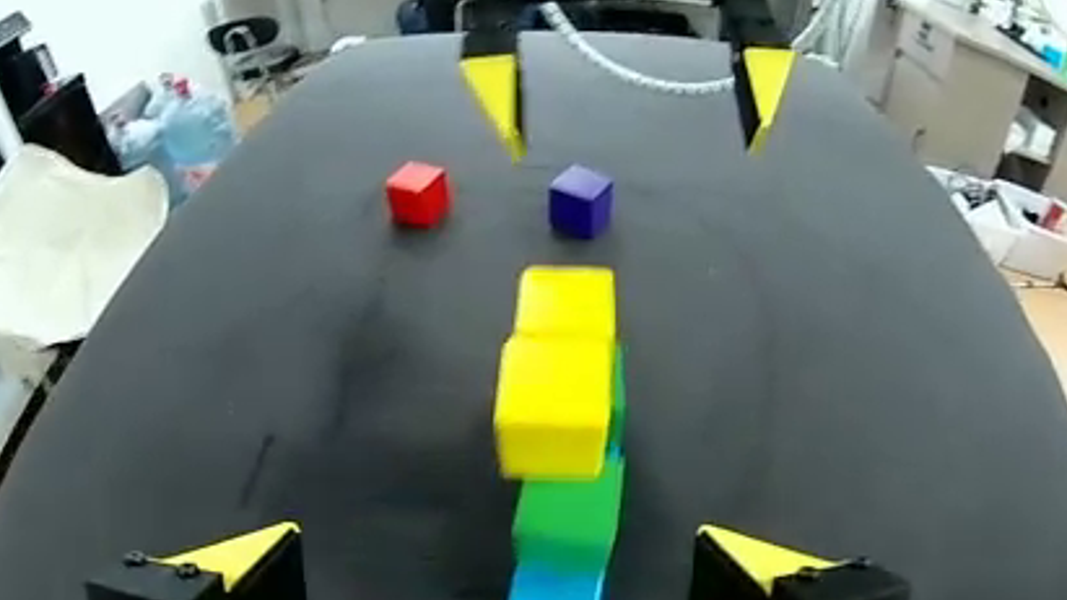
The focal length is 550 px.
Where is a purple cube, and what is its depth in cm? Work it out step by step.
Location: (582, 193)
Opposite edges: (581, 167), (581, 237)
Apparent size = 237 − 167 = 70 px
Physical size ≈ 4.4 cm
Depth = focal length × physical size / apparent size = 550 × 4.4 / 70 = 34.6 cm
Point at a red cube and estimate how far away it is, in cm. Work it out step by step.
Location: (414, 190)
Opposite edges: (417, 162), (417, 227)
Apparent size = 227 − 162 = 65 px
Physical size ≈ 4.3 cm
Depth = focal length × physical size / apparent size = 550 × 4.3 / 65 = 36.4 cm
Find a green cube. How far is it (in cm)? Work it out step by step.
Location: (564, 518)
Opposite edges: (517, 512), (619, 512)
Apparent size = 619 − 517 = 102 px
Physical size ≈ 3.0 cm
Depth = focal length × physical size / apparent size = 550 × 3.0 / 102 = 16.2 cm
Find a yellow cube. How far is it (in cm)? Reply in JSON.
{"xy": [554, 401], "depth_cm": 14.9}
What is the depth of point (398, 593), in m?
0.197
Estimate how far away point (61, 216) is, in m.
0.988
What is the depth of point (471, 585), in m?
0.198
